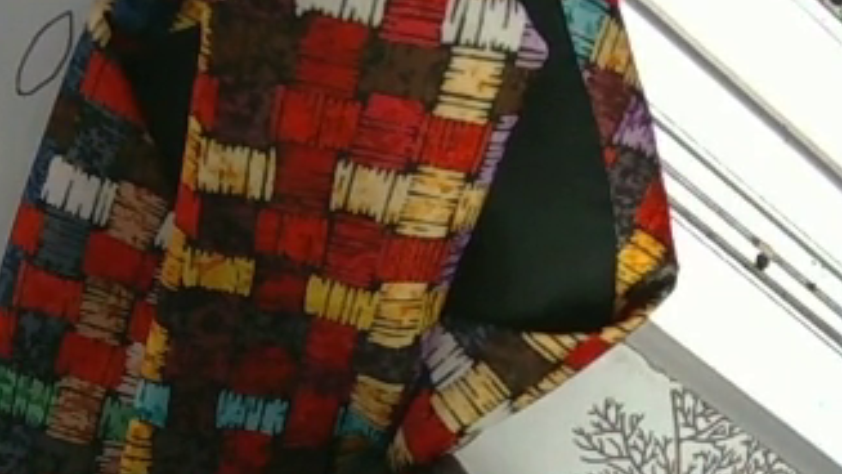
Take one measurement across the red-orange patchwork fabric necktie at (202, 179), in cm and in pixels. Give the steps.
Actual size ~ 5.9 cm
Edges: (96, 12), (374, 449)
Size in the image = sqrt((374 - 96)**2 + (449 - 12)**2) = 518 px
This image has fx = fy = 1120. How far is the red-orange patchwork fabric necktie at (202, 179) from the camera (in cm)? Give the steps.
Depth = focal length * actual size / size in the image = 1120 * 5.9 / 518 = 12.8 cm
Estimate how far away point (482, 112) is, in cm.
12.1
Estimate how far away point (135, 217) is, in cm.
13.2
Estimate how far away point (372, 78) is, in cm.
12.0
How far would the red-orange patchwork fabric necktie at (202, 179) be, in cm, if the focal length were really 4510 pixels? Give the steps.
Depth = focal length * actual size / size in the image = 4510 * 5.9 / 518 = 51.4 cm
